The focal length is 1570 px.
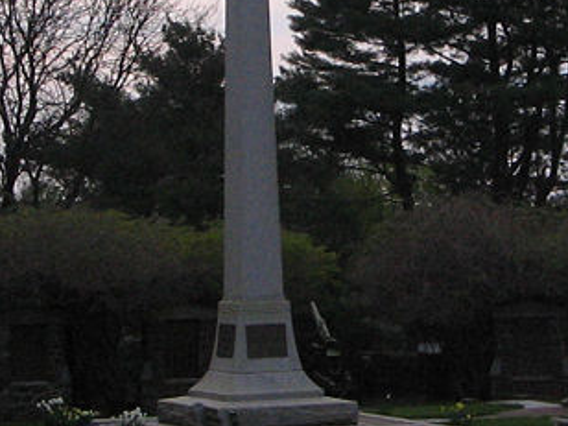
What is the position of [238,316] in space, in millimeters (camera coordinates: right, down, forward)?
(-644, 1475, 22568)

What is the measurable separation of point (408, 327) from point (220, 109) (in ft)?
59.0

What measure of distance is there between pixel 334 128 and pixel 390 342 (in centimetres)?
1114

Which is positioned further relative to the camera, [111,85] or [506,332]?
[111,85]

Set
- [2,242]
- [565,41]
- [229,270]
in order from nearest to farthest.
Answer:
[229,270]
[2,242]
[565,41]

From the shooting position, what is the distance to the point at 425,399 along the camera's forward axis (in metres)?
37.1

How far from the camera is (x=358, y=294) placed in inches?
1439

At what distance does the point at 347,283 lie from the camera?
38.1 meters

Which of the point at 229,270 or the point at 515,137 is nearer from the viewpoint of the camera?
the point at 229,270

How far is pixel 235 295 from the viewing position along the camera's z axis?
74.8 ft

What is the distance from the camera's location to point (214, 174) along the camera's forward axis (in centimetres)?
5050

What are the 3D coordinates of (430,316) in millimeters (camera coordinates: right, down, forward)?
(3259, 2292, 34881)

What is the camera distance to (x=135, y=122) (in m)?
49.6

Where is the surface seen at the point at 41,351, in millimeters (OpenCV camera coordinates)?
(-4950, 2819, 32389)

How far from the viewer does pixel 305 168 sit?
165 feet

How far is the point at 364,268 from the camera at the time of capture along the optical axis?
35793 millimetres

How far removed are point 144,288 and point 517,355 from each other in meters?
8.54

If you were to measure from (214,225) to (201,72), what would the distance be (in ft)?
41.5

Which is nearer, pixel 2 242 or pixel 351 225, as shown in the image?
pixel 2 242

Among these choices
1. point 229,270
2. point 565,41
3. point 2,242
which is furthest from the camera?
point 565,41

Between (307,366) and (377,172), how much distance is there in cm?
1854

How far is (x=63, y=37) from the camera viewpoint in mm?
49255

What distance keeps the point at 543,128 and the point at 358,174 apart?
41.2ft
